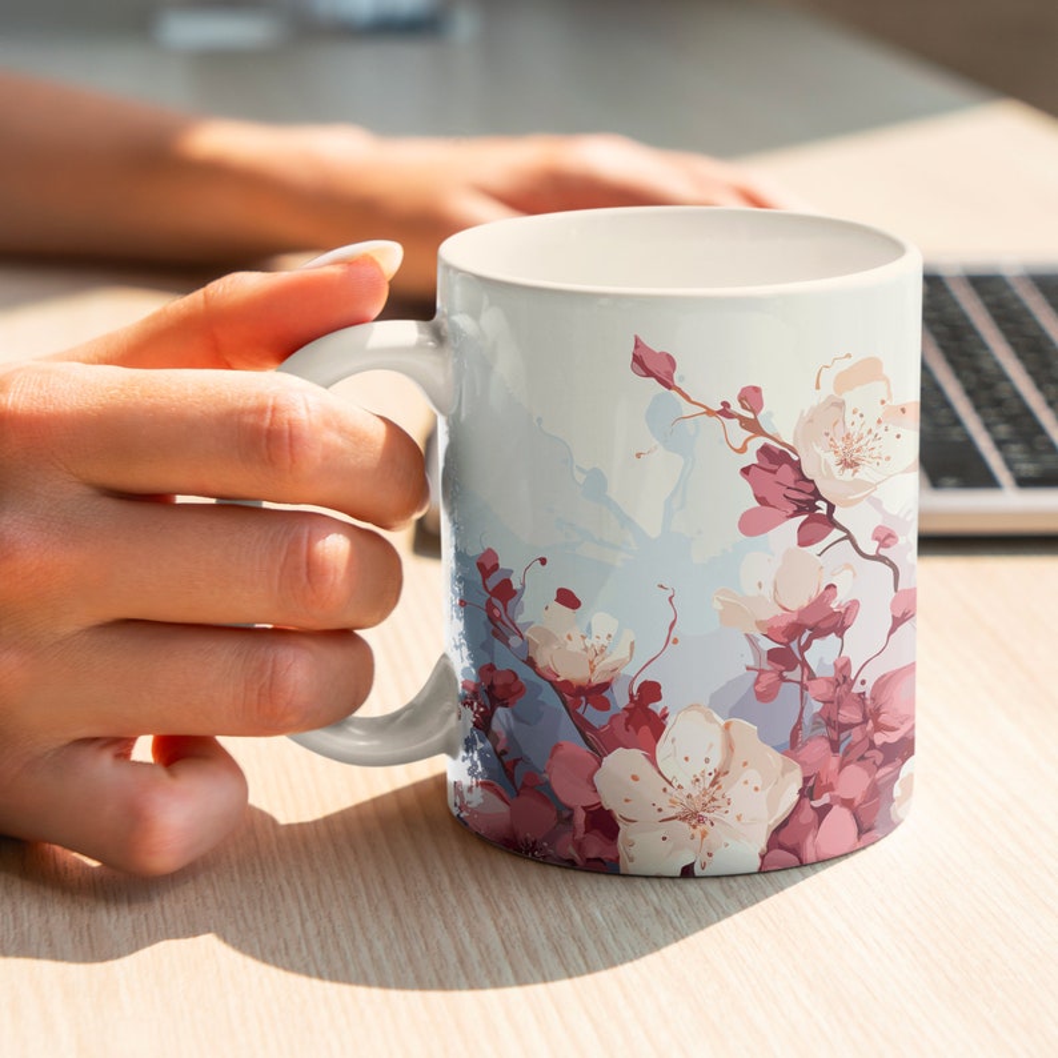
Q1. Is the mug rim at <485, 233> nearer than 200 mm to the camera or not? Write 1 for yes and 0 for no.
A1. 0

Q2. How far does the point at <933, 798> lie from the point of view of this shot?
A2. The camera is separated from the point at <933, 798> by 16.4 in.

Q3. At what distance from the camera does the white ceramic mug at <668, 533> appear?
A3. Seen from the camera, the white ceramic mug at <668, 533> lies at a depth of 14.7 in.

